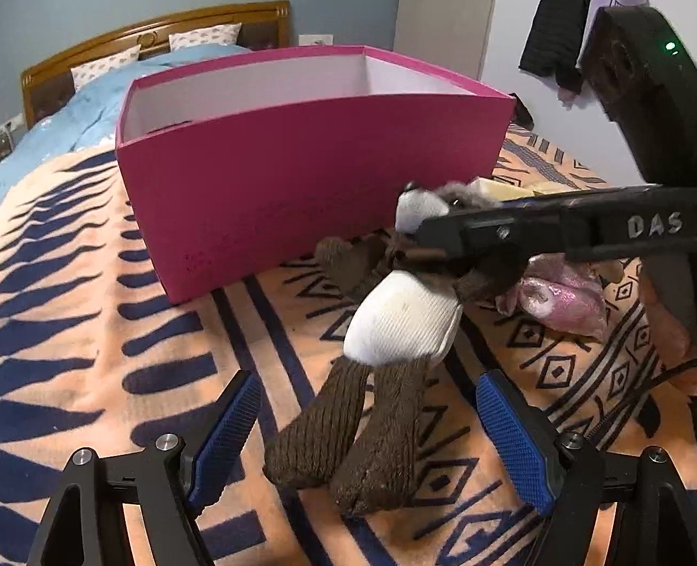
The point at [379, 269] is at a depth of 143 millimetres.
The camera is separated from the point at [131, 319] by 171 millimetres.
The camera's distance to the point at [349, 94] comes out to 389 millimetres.
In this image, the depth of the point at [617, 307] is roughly 203 millimetres.
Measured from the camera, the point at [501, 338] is 183 millimetres away.
